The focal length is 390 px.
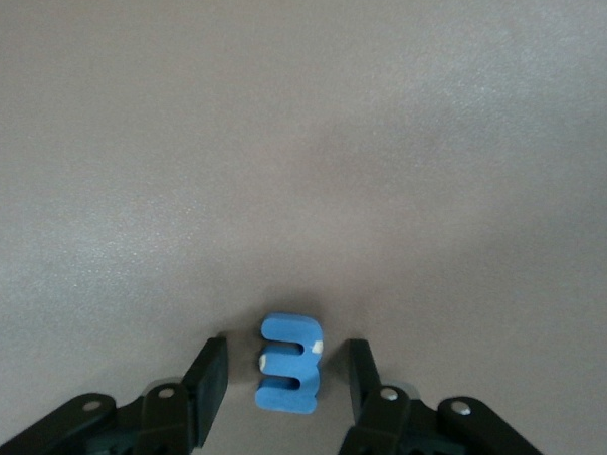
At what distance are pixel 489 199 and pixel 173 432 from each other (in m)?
0.13

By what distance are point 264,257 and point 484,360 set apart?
0.10m

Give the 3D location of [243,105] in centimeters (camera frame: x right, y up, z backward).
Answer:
(-2.3, 4.6, -14.8)

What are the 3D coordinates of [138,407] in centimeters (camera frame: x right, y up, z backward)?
(-5.0, -5.4, -11.7)

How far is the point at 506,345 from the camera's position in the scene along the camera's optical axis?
0.15 metres

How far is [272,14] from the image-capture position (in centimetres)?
14.4

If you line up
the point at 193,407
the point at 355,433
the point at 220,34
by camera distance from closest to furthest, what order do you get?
the point at 355,433 < the point at 193,407 < the point at 220,34

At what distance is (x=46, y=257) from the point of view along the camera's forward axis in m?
0.16

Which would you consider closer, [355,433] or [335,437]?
[355,433]

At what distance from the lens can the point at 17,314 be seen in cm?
16.0

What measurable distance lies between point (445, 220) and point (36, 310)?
6.58 inches

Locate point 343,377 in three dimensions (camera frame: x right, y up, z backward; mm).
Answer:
(16, -60, -155)

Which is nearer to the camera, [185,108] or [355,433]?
[355,433]

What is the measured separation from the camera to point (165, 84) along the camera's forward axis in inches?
5.84

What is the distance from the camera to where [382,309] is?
0.15m

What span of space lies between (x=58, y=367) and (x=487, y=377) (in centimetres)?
17.4

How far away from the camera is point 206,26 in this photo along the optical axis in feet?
0.48

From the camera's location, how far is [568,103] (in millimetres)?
141

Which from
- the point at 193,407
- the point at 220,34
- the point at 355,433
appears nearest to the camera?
the point at 355,433

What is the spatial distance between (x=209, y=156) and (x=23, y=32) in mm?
85

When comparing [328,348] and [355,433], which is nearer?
[355,433]

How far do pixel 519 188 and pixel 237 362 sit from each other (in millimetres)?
128

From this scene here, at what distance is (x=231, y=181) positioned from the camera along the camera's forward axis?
0.493 ft
